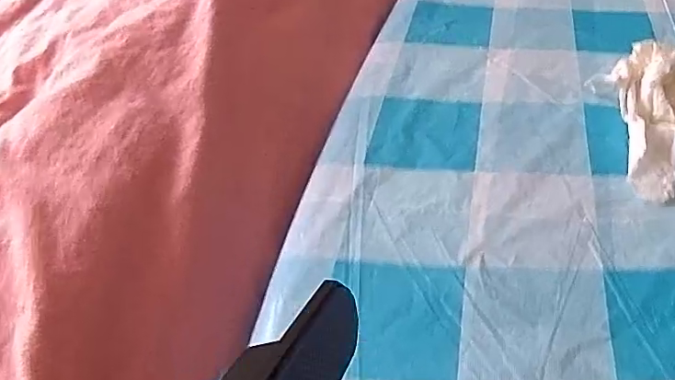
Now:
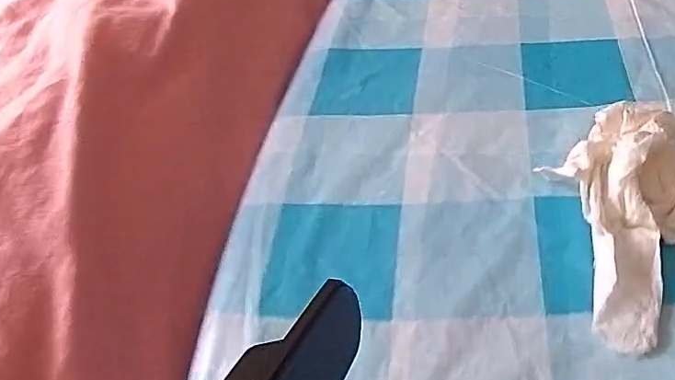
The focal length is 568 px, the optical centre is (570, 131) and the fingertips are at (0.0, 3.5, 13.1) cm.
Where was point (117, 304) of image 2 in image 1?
[239, 151]
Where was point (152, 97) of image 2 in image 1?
[272, 13]
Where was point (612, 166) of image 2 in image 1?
[644, 78]
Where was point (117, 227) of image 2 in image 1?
[243, 97]
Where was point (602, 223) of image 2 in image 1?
[636, 113]
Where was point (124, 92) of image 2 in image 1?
[249, 7]
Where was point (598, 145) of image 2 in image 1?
[634, 65]
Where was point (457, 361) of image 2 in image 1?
[524, 198]
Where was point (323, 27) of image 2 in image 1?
out of view
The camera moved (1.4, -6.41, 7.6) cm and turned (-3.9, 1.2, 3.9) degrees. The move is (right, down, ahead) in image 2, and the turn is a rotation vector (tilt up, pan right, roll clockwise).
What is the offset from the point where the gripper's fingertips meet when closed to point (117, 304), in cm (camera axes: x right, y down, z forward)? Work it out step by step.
In image 1: (239, 151)
Lens distortion: too large to triangulate
Estimated depth: about 16.6 cm
Right of the camera: about -18.3 cm
Down from the camera: about 7.0 cm
Offset = (right, down, depth) - fingertips = (-18.3, 7.0, 16.6) - (0.0, 3.5, 13.1) = (-18.3, 3.5, 3.5) cm
If I closed now, would that point be between the fingertips? no
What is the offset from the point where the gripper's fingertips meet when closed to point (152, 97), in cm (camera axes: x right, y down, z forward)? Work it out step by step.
In image 1: (272, 13)
Lens distortion: too large to triangulate
Estimated depth: about 22.9 cm
Right of the camera: about -21.1 cm
Down from the camera: about -1.7 cm
Offset = (right, down, depth) - fingertips = (-21.1, -1.7, 22.9) - (0.0, 3.5, 13.1) = (-21.1, -5.2, 9.8) cm
If I closed now, would that point be between the fingertips? no
